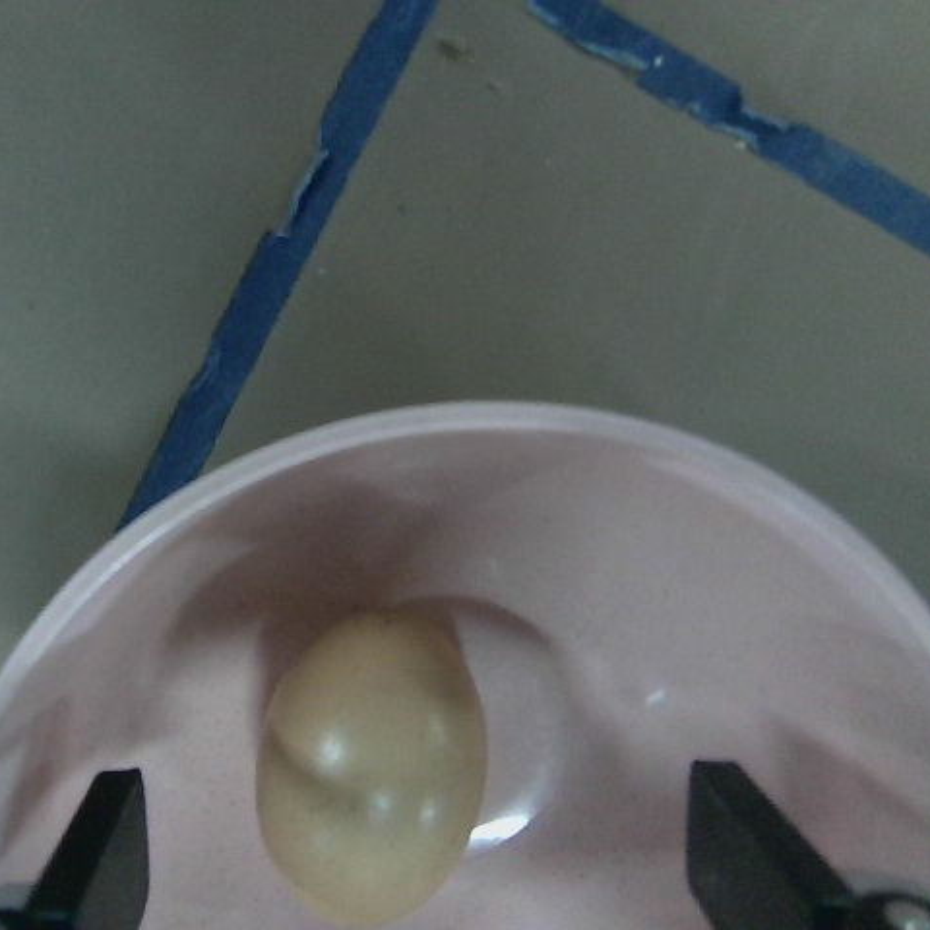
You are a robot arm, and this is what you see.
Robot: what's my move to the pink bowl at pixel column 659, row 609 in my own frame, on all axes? 4.7 cm right, then 3.1 cm up, then 0.8 cm forward
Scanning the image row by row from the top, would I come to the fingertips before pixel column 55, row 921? yes
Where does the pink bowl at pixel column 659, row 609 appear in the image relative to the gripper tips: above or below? above
